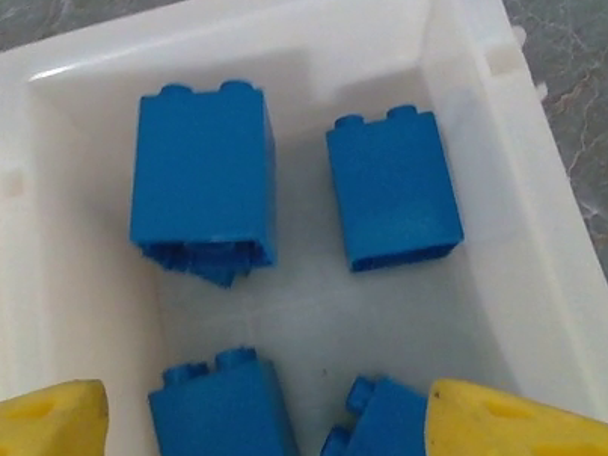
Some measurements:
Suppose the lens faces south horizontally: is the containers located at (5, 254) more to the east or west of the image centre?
East
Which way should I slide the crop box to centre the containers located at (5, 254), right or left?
Left
